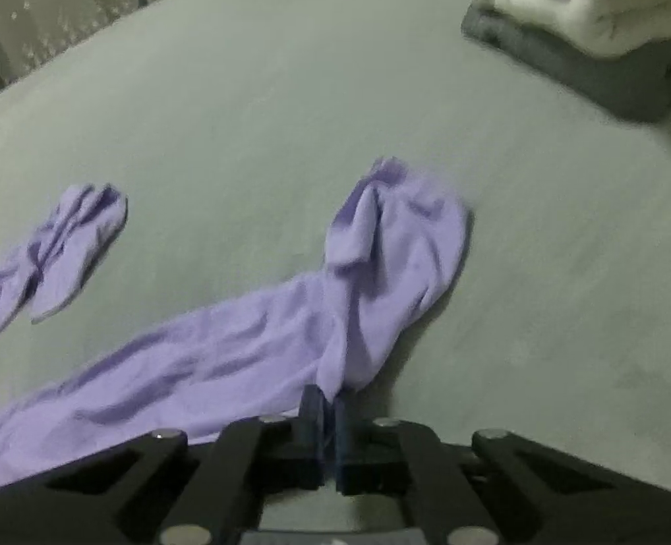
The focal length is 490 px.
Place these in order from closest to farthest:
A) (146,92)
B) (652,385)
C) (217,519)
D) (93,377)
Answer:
1. (217,519)
2. (652,385)
3. (93,377)
4. (146,92)

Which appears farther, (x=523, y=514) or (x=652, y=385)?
(x=652, y=385)

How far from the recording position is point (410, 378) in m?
0.176

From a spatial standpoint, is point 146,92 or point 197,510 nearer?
point 197,510

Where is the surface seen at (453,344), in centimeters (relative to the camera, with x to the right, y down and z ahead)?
(4.4, 2.7, 18.1)

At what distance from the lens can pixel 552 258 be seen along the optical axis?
192 millimetres

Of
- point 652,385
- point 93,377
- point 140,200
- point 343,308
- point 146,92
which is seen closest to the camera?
point 652,385

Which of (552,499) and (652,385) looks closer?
(552,499)

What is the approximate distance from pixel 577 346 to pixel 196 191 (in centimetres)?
25.8

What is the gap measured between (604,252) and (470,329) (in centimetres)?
6.8

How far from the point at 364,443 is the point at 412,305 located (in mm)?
105

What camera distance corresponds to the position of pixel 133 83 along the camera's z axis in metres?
0.598

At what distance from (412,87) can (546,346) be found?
22.7 cm

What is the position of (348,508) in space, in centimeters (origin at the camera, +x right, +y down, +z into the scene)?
(0.4, 7.7, 14.7)

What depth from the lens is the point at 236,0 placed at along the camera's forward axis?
2.495 ft

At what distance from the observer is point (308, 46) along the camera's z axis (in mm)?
452

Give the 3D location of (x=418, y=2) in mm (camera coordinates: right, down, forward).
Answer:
(86, -281, 453)

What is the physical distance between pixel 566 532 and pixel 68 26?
2.697 m

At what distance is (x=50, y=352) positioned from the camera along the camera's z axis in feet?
0.854

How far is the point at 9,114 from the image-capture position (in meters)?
0.920

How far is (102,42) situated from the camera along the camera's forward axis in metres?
1.029

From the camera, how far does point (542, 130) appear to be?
10.01 inches

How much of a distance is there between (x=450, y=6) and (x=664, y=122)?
0.274 meters
